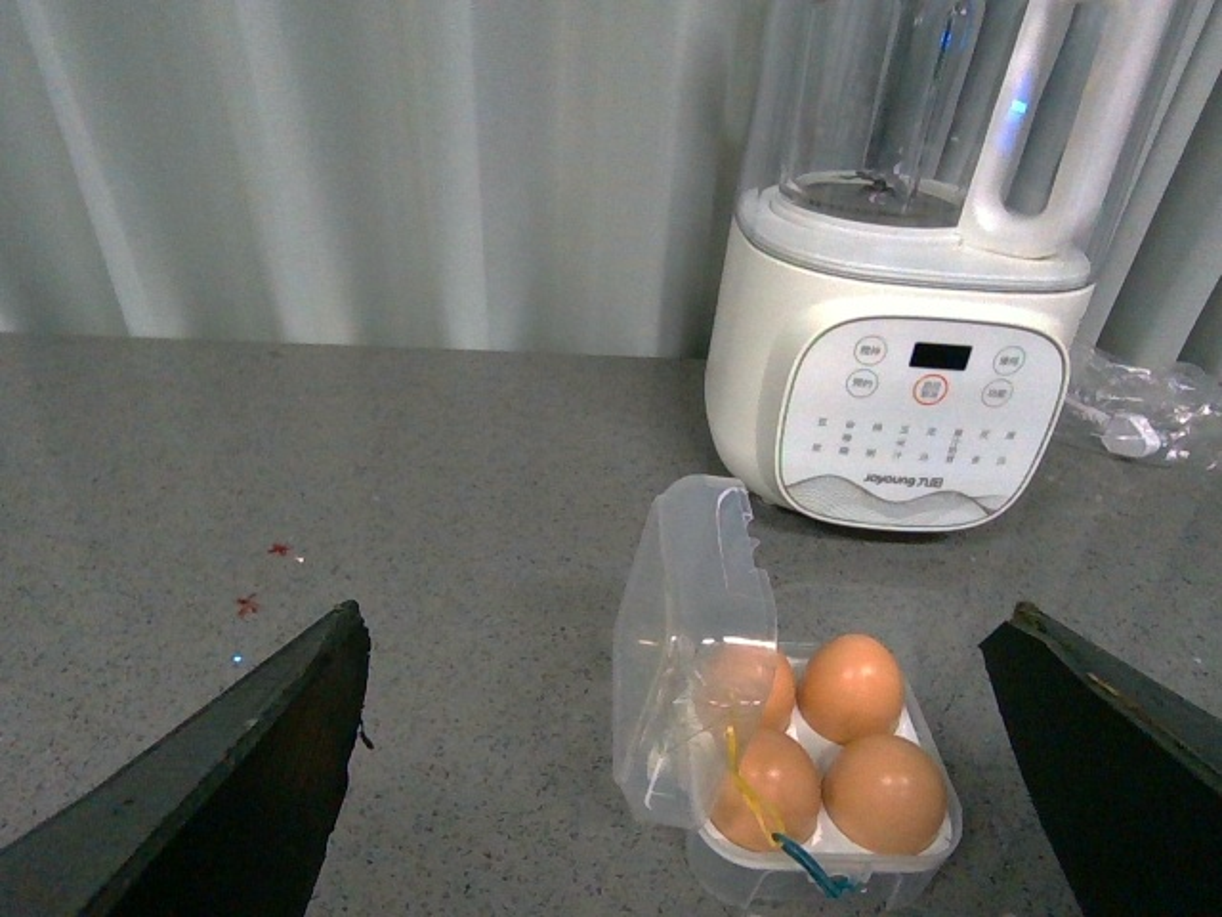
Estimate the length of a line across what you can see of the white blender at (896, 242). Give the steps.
Physical size ≈ 20.1 cm
Edges: (736, 213), (1093, 278)
Apparent size = √((1093 - 736)² + (278 - 213)²) = 363 px
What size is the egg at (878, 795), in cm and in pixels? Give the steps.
Physical size ≈ 4.4 cm
Edges: (823, 795), (946, 795)
Apparent size = 946 - 823 = 123 px
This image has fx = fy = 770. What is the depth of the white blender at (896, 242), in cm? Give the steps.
Depth = focal length · physical size / apparent size = 770 · 20.1 / 363 = 42.6 cm
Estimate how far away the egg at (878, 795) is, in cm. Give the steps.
Depth = focal length · physical size / apparent size = 770 · 4.4 / 123 = 27.5 cm
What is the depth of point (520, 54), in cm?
57.3
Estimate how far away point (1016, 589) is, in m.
0.458
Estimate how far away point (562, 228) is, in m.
0.647
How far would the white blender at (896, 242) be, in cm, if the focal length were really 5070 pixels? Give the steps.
Depth = focal length · physical size / apparent size = 5070 · 20.1 / 363 = 280.7 cm
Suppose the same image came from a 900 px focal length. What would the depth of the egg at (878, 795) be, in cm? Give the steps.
Depth = focal length · physical size / apparent size = 900 · 4.4 / 123 = 32.2 cm
